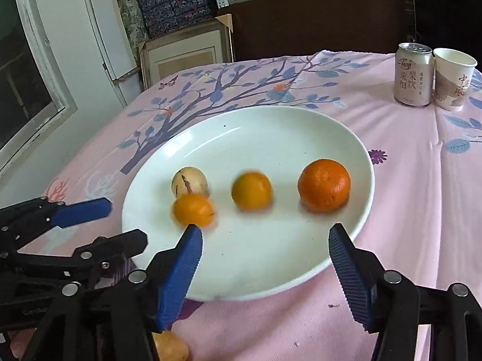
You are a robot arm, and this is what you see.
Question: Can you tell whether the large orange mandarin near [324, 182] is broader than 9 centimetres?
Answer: no

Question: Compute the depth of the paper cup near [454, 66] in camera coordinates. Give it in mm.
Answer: 252

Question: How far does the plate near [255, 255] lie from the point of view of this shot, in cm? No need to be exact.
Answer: 20

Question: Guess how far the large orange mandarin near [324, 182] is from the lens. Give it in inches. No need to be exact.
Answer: 8

